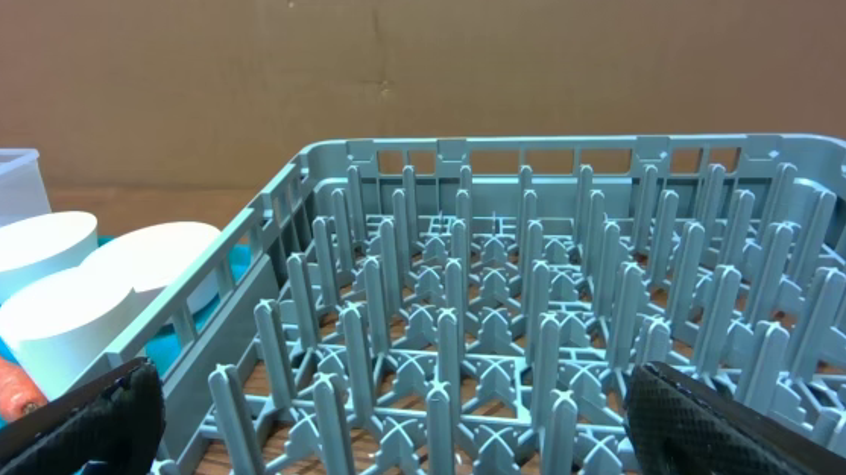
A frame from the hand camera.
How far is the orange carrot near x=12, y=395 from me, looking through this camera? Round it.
~32 centimetres
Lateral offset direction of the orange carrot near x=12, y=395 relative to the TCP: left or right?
left
